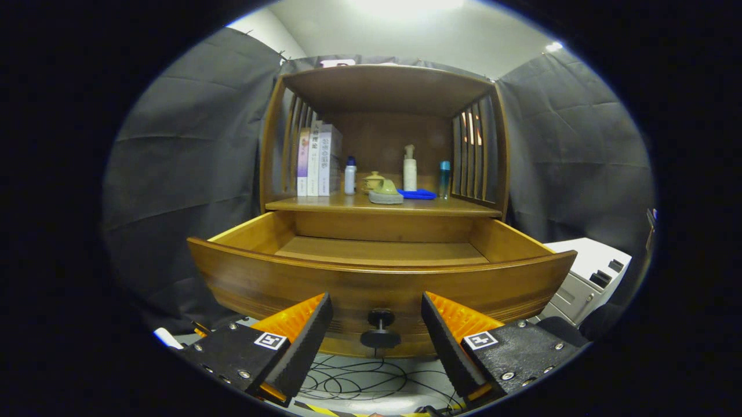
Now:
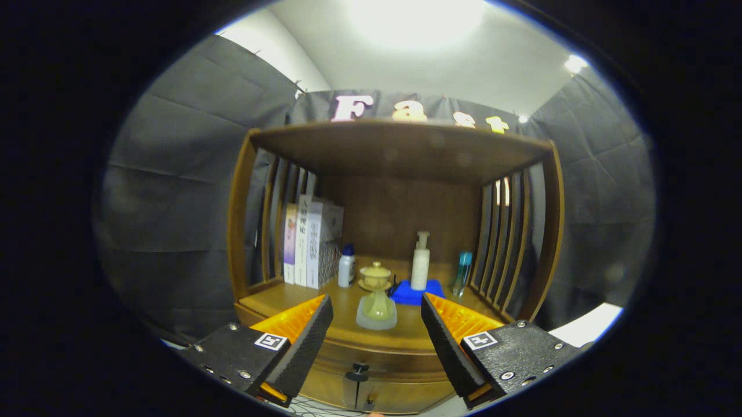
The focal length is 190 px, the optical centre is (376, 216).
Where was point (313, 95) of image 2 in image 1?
[298, 61]
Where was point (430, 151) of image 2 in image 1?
[412, 85]
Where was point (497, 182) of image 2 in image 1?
[463, 112]
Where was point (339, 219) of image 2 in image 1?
[340, 143]
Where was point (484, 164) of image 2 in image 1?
[451, 97]
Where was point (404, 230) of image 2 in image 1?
[393, 152]
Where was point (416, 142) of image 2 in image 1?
[403, 79]
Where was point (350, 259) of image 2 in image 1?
[353, 168]
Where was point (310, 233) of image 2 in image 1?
[321, 147]
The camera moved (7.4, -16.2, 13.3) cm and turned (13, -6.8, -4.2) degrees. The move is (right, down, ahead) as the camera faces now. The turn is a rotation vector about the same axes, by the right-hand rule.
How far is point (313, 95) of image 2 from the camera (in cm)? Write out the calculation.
Same point in image 1: (298, 61)
Lens distortion: too large to triangulate
Depth by eye ≈ 111.1 cm
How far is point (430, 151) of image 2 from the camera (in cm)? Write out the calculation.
Same point in image 1: (412, 85)
Lens distortion: too large to triangulate
Depth by eye ≈ 31.7 cm
